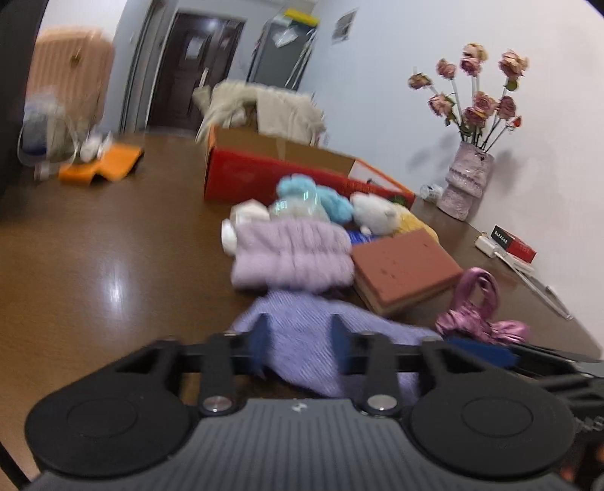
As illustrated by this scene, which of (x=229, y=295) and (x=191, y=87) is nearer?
(x=229, y=295)

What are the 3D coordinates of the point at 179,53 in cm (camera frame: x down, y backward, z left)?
(-318.5, -336.6, 193.8)

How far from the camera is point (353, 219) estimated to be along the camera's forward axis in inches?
13.66

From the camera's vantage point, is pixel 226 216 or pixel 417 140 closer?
pixel 226 216

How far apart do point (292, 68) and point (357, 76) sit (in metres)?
1.370

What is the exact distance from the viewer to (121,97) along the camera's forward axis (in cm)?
241.5

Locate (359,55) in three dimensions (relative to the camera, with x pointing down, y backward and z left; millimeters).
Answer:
(-1367, -1585, -406)

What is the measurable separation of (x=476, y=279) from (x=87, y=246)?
351mm

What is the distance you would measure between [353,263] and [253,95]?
43.25 inches

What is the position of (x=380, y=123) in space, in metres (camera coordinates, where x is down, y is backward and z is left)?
(-0.691, -1.362, -0.427)

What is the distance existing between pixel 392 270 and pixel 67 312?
25.9cm

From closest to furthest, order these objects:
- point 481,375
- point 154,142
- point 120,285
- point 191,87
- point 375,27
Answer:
point 481,375 < point 120,285 < point 154,142 < point 375,27 < point 191,87

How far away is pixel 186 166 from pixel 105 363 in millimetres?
390

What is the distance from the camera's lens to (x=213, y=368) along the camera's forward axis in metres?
0.077

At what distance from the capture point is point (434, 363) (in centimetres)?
7.8

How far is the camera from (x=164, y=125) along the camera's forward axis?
12.902ft

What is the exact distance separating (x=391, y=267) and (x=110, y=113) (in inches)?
129.70

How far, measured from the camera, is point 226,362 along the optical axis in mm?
81

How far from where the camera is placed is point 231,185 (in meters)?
0.339

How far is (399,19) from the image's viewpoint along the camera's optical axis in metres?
1.163

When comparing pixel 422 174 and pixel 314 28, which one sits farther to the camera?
pixel 314 28

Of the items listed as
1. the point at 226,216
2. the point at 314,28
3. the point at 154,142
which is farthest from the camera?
the point at 314,28

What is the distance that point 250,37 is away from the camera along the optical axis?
3511mm
